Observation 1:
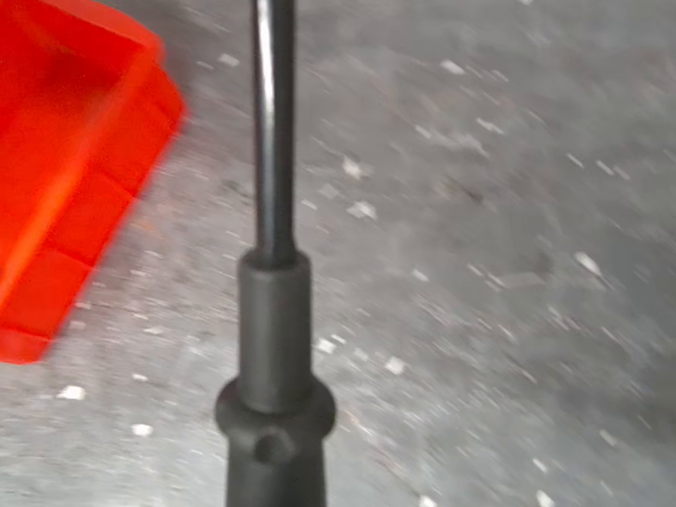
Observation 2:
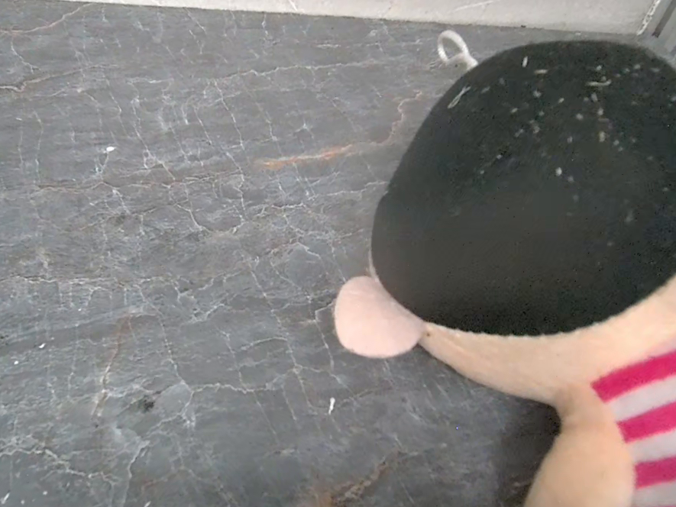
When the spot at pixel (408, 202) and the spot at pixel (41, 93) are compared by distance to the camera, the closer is the spot at pixel (408, 202).
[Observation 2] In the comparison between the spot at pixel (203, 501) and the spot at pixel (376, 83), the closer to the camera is the spot at pixel (203, 501).
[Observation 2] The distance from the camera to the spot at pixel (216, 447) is 16.6 centimeters.
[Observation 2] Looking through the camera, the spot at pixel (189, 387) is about 17.9 centimeters away.
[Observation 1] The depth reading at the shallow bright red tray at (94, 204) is 27.8 centimeters.
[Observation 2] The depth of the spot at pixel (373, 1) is 41.8 centimeters.
